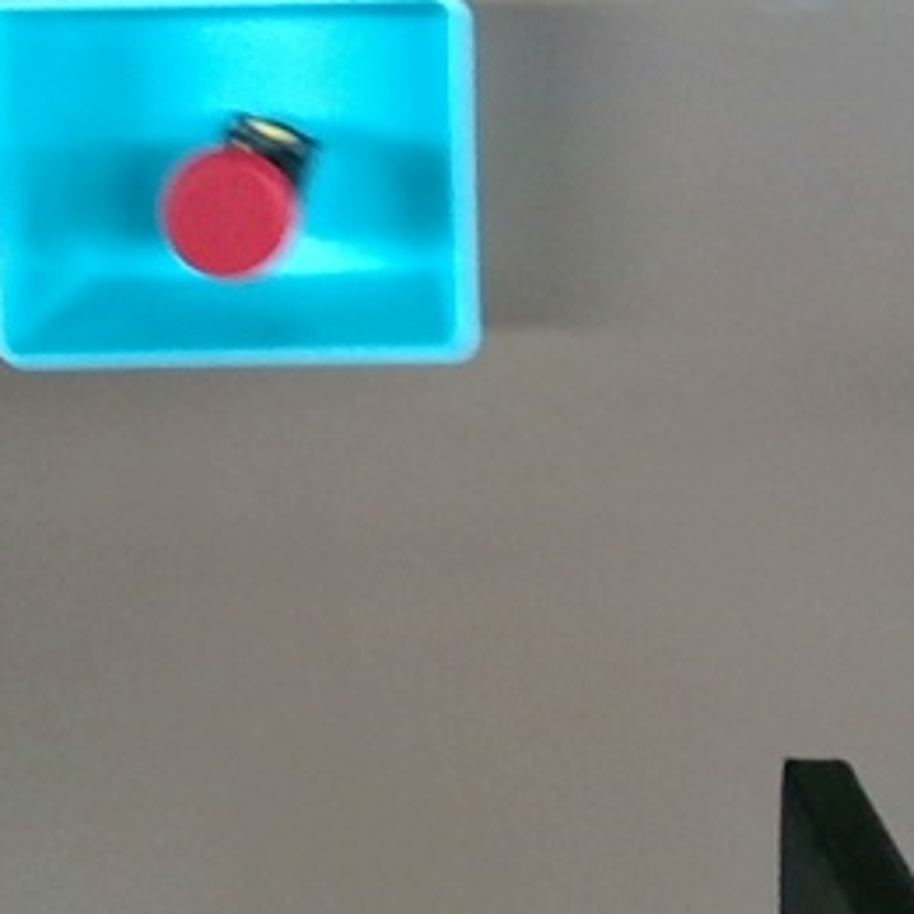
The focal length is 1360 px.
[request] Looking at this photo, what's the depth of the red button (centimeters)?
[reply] ~38.5 cm
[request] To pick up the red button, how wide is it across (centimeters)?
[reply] ~3.6 cm
